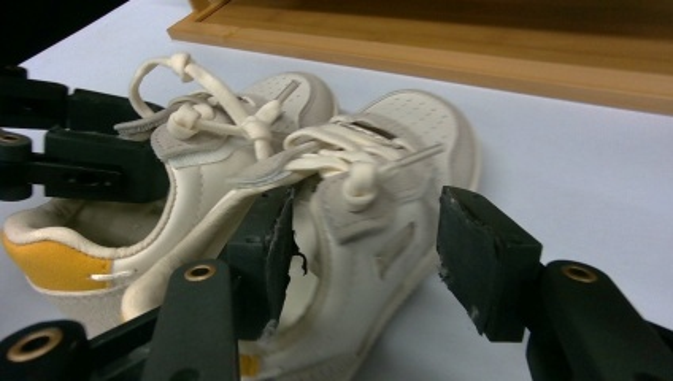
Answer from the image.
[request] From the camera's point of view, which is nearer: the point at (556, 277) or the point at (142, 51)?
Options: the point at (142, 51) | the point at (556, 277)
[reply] the point at (556, 277)
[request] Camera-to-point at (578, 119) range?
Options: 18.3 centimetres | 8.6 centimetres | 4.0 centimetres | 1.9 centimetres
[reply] 18.3 centimetres
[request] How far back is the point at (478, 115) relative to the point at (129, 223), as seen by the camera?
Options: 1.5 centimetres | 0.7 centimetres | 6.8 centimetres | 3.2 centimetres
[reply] 6.8 centimetres
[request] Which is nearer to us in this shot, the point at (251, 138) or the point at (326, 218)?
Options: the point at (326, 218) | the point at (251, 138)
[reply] the point at (326, 218)
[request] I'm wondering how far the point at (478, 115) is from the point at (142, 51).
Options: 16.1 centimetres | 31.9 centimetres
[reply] 31.9 centimetres
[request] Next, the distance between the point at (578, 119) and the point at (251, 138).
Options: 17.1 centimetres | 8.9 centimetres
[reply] 17.1 centimetres
